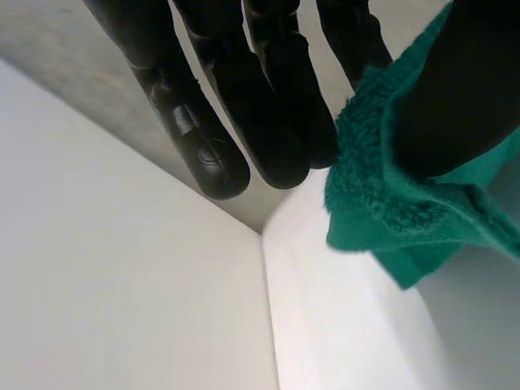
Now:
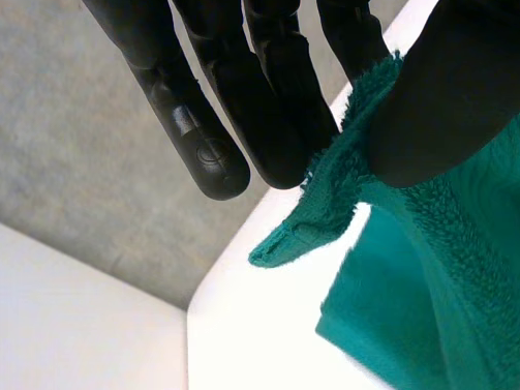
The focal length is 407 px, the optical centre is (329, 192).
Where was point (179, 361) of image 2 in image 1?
[259, 273]
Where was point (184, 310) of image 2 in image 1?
[260, 234]
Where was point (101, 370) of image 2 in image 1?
[204, 268]
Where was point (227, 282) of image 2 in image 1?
[303, 213]
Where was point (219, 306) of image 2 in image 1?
[296, 232]
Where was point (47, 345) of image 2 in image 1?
[164, 241]
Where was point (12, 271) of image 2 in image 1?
[133, 180]
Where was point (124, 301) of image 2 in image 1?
[214, 218]
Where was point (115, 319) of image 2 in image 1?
[209, 231]
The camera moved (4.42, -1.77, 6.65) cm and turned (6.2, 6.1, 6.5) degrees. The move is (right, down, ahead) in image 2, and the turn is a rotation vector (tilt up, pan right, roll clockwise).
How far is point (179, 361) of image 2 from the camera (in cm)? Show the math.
Same point in image 1: (259, 273)
Lens distortion: small
Corrected for the turn = (259, 273) rotated by (-6.2, -6.1, -6.5) degrees = (223, 333)
Disparity in x = 223 - 179 = 44 px
Pixels from centre = 223 - 329 = -106 px
Depth = (focal length * move right - pixels from centre * move ahead) / disparity = (407 * 4.42 - (-106) * 6.65) / 44 = (1798.94 - (-704.9)) / 44 = 2503.84 / 44 = 56.9 cm
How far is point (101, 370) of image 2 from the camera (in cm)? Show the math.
Same point in image 1: (204, 268)
Lens distortion: small
Corrected for the turn = (204, 268) rotated by (-6.2, -6.1, -6.5) degrees = (163, 336)
Disparity in x = 163 - 101 = 62 px
Pixels from centre = 163 - 329 = -166 px
Depth = (focal length * move right - pixels from centre * move ahead) / disparity = (407 * 4.42 - (-166) * 6.65) / 62 = (1798.94 - (-1103.9)) / 62 = 2902.84 / 62 = 46.8 cm
